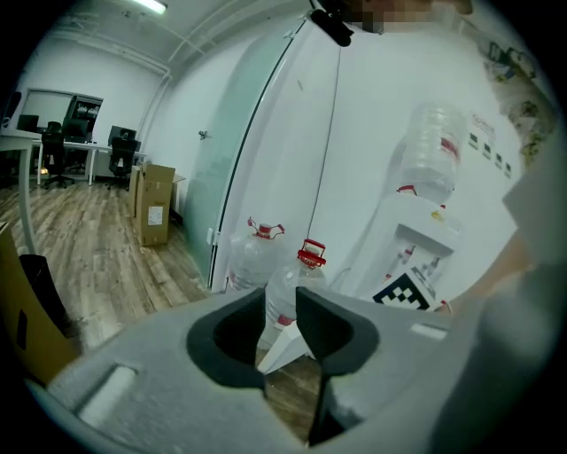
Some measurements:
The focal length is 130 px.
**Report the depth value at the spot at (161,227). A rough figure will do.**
Roughly 90 cm

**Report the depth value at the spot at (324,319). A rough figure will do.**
Roughly 6 cm

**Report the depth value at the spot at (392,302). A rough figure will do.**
Roughly 12 cm

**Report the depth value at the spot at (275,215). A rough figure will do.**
Roughly 82 cm

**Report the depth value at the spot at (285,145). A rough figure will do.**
Roughly 76 cm

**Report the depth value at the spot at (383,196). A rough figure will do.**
Roughly 57 cm

